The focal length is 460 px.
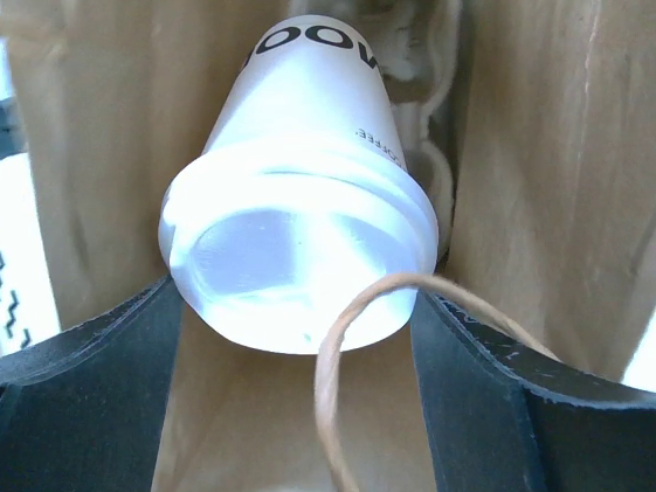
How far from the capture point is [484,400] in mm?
84

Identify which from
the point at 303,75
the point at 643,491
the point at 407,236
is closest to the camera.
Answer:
the point at 643,491

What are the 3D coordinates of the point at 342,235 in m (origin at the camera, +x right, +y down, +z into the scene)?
(0.004, -0.003, 0.124)

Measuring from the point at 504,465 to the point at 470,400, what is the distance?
0.056ft

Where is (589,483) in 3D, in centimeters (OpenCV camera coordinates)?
(3.2, 2.9, 5.7)

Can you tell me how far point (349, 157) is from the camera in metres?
0.12

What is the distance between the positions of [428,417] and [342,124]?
86 mm

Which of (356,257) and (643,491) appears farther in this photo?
(356,257)

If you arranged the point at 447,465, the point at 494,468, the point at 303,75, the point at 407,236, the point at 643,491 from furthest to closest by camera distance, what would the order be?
the point at 303,75
the point at 407,236
the point at 447,465
the point at 494,468
the point at 643,491

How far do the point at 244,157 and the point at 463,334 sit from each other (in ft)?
0.23

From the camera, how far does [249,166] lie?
119mm

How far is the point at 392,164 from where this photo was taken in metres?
0.13

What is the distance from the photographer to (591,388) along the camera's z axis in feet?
0.23

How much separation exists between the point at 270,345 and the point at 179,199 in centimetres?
5.7

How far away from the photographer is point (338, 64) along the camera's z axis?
0.538 feet

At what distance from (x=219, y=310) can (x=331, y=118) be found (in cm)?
6.8

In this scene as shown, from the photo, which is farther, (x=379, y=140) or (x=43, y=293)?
(x=43, y=293)

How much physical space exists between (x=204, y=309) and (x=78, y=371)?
0.205ft

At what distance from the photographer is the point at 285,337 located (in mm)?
150

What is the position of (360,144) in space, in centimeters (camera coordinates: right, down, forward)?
(0.9, -2.9, 12.9)

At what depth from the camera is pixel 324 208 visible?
117mm

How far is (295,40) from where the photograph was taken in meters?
0.17
